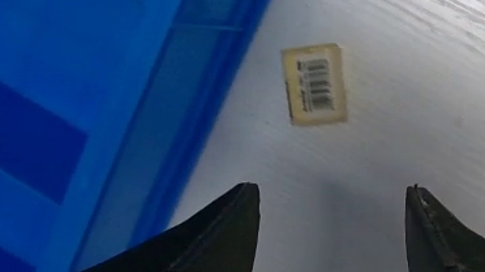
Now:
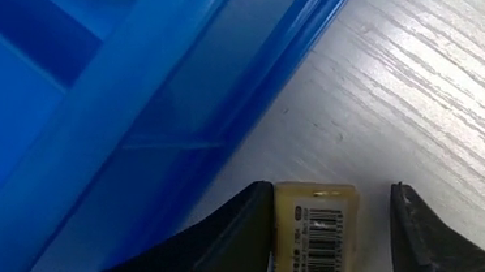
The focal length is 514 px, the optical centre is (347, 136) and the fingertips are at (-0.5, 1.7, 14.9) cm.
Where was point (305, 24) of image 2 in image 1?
out of view
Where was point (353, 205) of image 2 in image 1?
[337, 56]
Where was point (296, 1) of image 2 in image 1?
out of view
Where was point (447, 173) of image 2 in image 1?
[401, 23]
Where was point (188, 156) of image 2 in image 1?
[222, 38]
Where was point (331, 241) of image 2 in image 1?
[324, 80]
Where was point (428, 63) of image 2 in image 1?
out of view
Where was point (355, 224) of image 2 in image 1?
[340, 68]
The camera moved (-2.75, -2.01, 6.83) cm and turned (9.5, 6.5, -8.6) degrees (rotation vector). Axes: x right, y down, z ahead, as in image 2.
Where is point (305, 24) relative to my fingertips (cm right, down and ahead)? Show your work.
In image 1: out of view, so can't triangulate
Estimated depth ~ 14.6 cm
Right of the camera = (x - centre x) * depth / focal length = (305 - 347) * 14.6 / 514 = -1.2 cm
Down from the camera = (y - centre y) * depth / focal length = (24 - 136) * 14.6 / 514 = -3.2 cm
From the fingertips = (right, down, depth) - fingertips = (-1.2, -3.2, 14.6) - (-0.5, 1.7, 14.9) = (-0.7, -4.9, -0.3) cm
Between the fingers? no
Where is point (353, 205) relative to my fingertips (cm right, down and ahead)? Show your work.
In image 1: (337, 56)
Lens distortion: small
Without the rotation = (337, 56) rotated by (-9.5, -6.5, 8.6) degrees = (285, 136)
Disparity in y = 136 - 205 = -69 px
Pixels from centre = 136 - 136 = 0 px
Depth = (focal length * move down - pixels from centre * move ahead) / disparity = (514 * (-2.01) - 0 * 6.83) / (-69) = (-1033.14 - 0) / (-69) = -1033.14 / (-69) = 15.0 cm
Right of the camera = (x - centre x) * depth / focal length = (353 - 347) * 15.0 / 514 = 0.2 cm
Down from the camera = (y - centre y) * depth / focal length = (205 - 136) * 15.0 / 514 = 2.0 cm
From the fingertips = (right, down, depth) - fingertips = (0.2, 2.0, 15.0) - (-0.5, 1.7, 14.9) = (0.7, 0.3, 0.1) cm
Between the fingers? yes
